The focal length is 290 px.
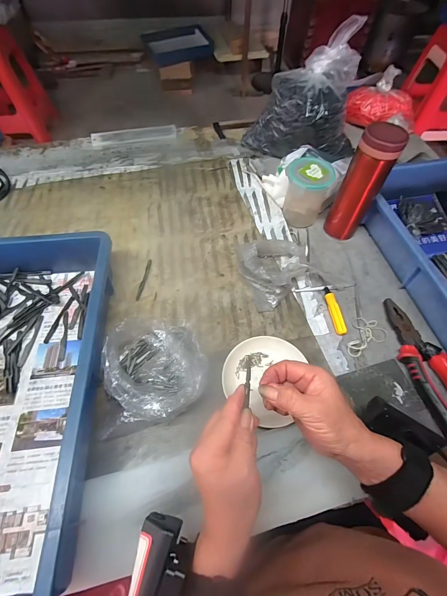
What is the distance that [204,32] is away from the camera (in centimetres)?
204.7

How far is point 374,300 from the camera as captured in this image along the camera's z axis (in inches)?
18.73

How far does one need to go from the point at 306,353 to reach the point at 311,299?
0.10 meters

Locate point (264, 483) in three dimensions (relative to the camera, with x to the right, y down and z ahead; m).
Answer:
(0.049, 0.218, 0.341)

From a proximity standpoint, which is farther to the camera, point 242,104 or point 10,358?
point 242,104

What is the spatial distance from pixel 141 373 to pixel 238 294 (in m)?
0.20

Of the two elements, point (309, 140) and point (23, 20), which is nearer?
point (309, 140)

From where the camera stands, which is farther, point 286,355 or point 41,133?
point 41,133

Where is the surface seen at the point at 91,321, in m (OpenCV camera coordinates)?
(-0.163, 0.030, 0.360)

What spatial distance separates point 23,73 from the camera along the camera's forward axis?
161.6cm

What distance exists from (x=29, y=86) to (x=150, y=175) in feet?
5.52

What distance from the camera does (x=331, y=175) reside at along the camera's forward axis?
486 mm

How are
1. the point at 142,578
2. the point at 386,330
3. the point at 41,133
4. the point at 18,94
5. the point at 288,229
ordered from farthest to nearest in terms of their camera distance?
1. the point at 41,133
2. the point at 18,94
3. the point at 288,229
4. the point at 386,330
5. the point at 142,578

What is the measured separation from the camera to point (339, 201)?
1.658ft

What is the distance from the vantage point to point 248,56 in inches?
77.78

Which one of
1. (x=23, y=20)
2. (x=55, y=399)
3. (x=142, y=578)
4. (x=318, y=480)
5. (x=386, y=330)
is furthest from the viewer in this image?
(x=23, y=20)

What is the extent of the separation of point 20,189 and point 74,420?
52.6 cm

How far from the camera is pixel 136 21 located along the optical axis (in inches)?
82.53

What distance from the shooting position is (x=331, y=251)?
54.0 cm

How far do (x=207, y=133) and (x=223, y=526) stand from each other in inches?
30.45

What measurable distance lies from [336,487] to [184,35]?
2.67 metres

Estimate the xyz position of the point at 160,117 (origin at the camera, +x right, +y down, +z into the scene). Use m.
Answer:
(-0.535, -1.530, 2.448)

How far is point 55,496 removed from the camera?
259 millimetres
